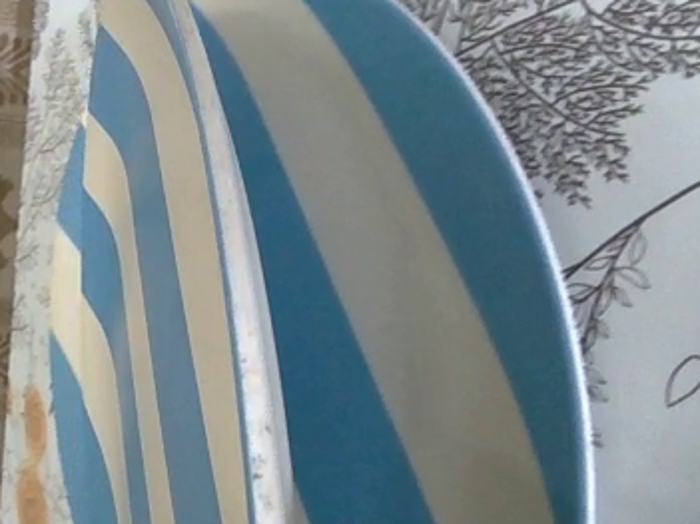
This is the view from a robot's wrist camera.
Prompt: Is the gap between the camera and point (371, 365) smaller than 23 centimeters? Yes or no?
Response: Yes

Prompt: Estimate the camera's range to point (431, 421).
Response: 13.2 centimeters or so.

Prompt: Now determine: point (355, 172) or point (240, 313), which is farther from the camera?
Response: That would be point (355, 172).

